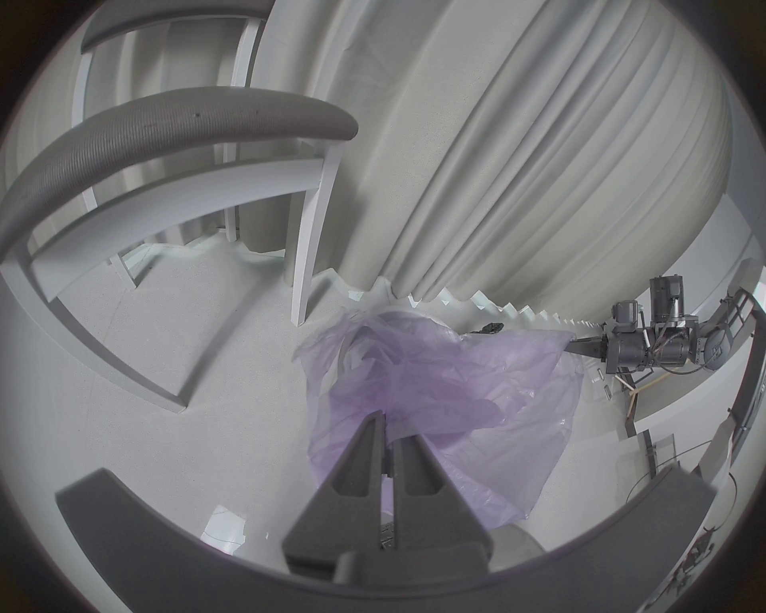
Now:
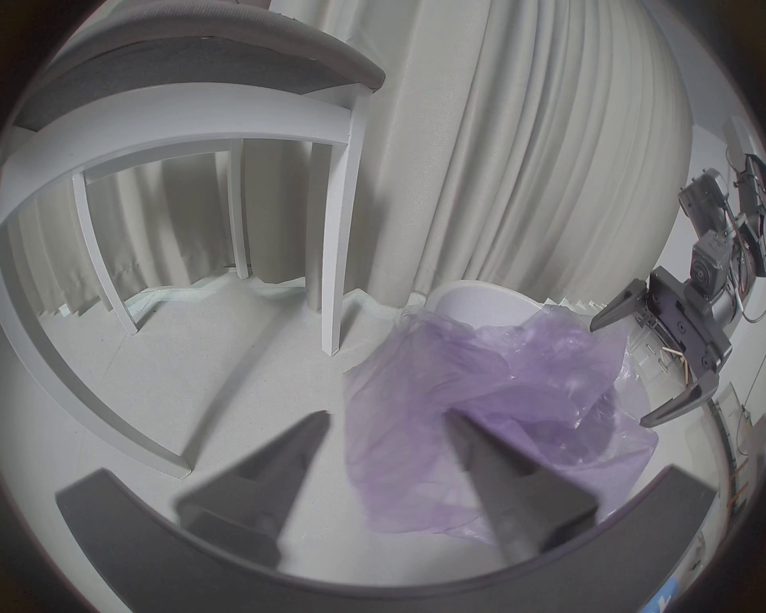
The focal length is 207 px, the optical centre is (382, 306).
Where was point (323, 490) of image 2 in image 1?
[278, 427]
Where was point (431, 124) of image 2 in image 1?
[419, 141]
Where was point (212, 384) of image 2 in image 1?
[202, 340]
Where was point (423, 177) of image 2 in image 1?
[401, 189]
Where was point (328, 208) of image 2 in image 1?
[302, 228]
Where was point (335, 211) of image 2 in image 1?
[307, 232]
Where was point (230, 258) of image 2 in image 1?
[221, 221]
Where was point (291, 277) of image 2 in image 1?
[273, 248]
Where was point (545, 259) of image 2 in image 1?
[513, 271]
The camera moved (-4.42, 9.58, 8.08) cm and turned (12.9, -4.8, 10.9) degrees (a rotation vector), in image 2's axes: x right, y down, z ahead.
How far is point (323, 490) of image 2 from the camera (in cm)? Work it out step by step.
In image 1: (278, 427)
Lens distortion: too large to triangulate
Depth ≈ 21.7 cm
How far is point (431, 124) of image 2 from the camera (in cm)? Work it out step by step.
In image 1: (419, 141)
Lens distortion: too large to triangulate
Depth ≈ 30.4 cm
